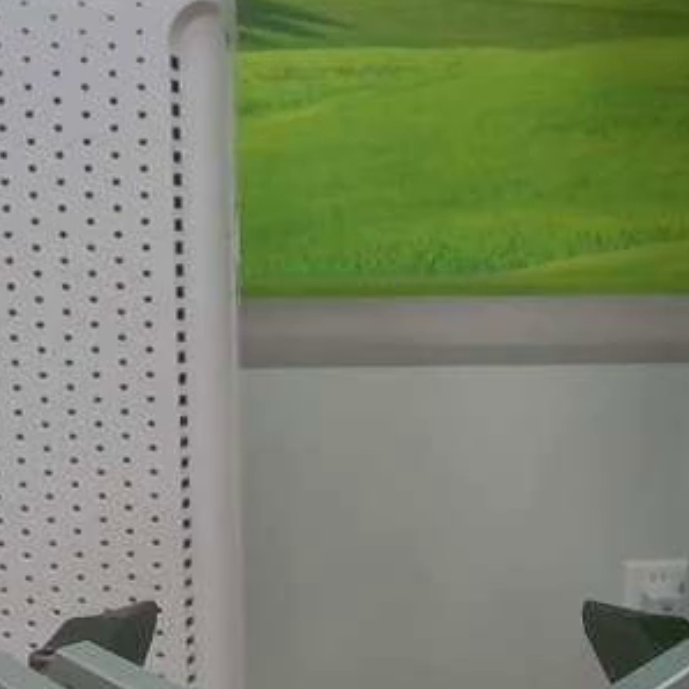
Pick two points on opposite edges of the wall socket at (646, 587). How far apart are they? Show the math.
Actual size ≈ 8.1 cm
Edge pixels: (625, 587), (687, 587)
Size in pixels = 687 − 625 = 62 px
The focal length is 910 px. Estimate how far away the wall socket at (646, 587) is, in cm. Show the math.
Distance = focal length × actual size / size in pixels = 910 × 8.1 / 62 = 118.9 cm
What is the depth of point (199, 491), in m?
0.605
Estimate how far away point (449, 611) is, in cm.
118.7
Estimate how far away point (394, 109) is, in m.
1.057
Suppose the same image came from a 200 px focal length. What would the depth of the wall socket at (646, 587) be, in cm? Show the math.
Distance = focal length × actual size / size in pixels = 200 × 8.1 / 62 = 26.1 cm
